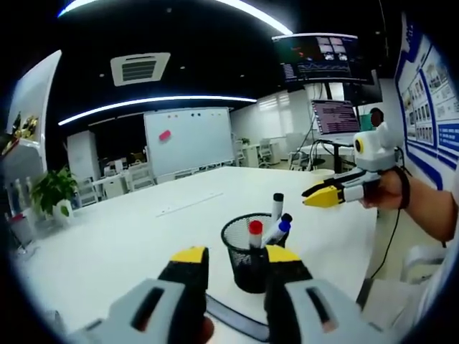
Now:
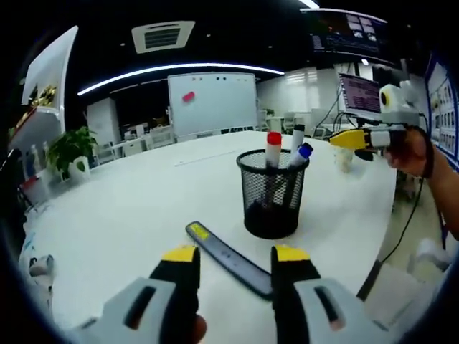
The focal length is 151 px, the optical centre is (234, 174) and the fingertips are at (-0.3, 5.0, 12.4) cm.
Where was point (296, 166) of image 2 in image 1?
[277, 240]
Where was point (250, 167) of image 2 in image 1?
[236, 248]
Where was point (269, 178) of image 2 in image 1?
[253, 255]
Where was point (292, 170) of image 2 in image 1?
[274, 243]
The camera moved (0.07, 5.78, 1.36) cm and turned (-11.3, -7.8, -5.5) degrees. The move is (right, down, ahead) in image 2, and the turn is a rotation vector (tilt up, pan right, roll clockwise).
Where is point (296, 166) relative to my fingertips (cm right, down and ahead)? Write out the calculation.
Match in image 1: (277, 240)
Lens distortion: too large to triangulate
Depth ≈ 14.2 cm
Right of the camera ≈ 6.2 cm
Down from the camera ≈ -0.8 cm
Offset = (right, down, depth) − fingertips = (6.2, -0.8, 14.2) − (-0.3, 5.0, 12.4) = (6.5, -5.8, 1.8) cm
Would the fingertips close on that exact spot? no
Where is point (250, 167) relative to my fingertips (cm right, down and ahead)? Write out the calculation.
Match in image 1: (236, 248)
Lens distortion: too large to triangulate
Depth ≈ 15.1 cm
Right of the camera = (x − centre x) × depth / focal length = (250 − 234) × 15.1 / 151 = 1.6 cm
Down from the camera = (y − centre y) × depth / focal length = (167 − 174) × 15.1 / 151 = -0.7 cm
Offset = (right, down, depth) − fingertips = (1.6, -0.7, 15.1) − (-0.3, 5.0, 12.4) = (1.9, -5.7, 2.7) cm
Would the fingertips close on that exact spot? no
